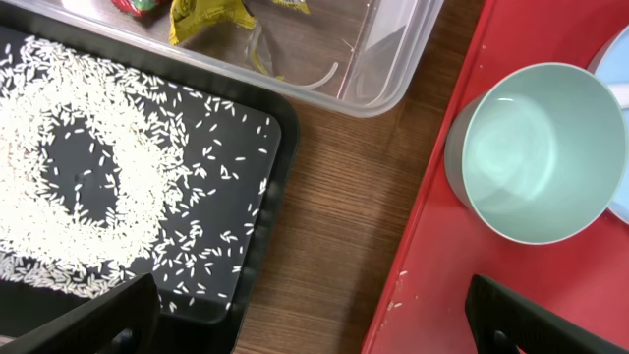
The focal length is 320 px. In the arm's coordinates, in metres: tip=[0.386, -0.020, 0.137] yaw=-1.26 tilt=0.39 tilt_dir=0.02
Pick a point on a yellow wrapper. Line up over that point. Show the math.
Yellow wrapper: pixel (198, 15)
Where the gripper would land: (291, 206)
Offset right in the picture ≈ -0.055 m
Offset up in the picture ≈ 0.119 m
Picture right, in the arm's axes = (cos(yaw), sin(yaw)) = (cos(-1.26), sin(-1.26)) = (0.306, -0.952)
Picture up, in the arm's axes = (-sin(yaw), cos(yaw)) = (0.952, 0.306)
Move = offset right × picture right + offset up × picture up = -0.055 × (0.306, -0.952) + 0.119 × (0.952, 0.306) = (0.096, 0.089) m
Target = tip + move = (0.386, -0.020) + (0.096, 0.089) = (0.482, 0.069) m
Distance to move = √(0.096² + 0.089²) = 0.131 m
Lined up before moving (within 0.02 m)? 0.131 ≥ 0.02, so no
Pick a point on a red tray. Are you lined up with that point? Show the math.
Red tray: pixel (568, 274)
Where the gripper would land: (291, 206)
Offset right in the picture ≈ 0.240 m
Offset up in the picture ≈ -0.063 m
Picture right, in the arm's axes = (cos(yaw), sin(yaw)) = (cos(-1.26), sin(-1.26)) = (0.306, -0.952)
Picture up, in the arm's axes = (-sin(yaw), cos(yaw)) = (0.952, 0.306)
Move = offset right × picture right + offset up × picture up = 0.240 × (0.306, -0.952) + (-0.063) × (0.952, 0.306) = (0.013, -0.248) m
Target = tip + move = (0.386, -0.020) + (0.013, -0.248) = (0.399, -0.268) m
Distance to move = √(0.013² + (-0.248)²) = 0.248 m
Lined up (within 0.02 m)? 0.248 ≥ 0.02, so no
